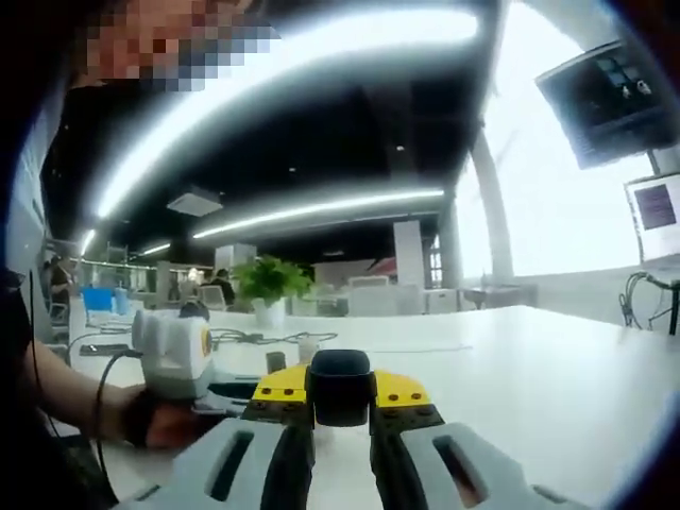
[INFO] farther from camera (the black cap seen at (340, 387) vs the spot at pixel (527, 233)): The spot at pixel (527, 233)
[INFO] the spot at pixel (411, 367) vs the spot at pixel (464, 306) nearer camera: The spot at pixel (411, 367)
[INFO] which farther the spot at pixel (361, 176) or the spot at pixel (373, 111): The spot at pixel (361, 176)
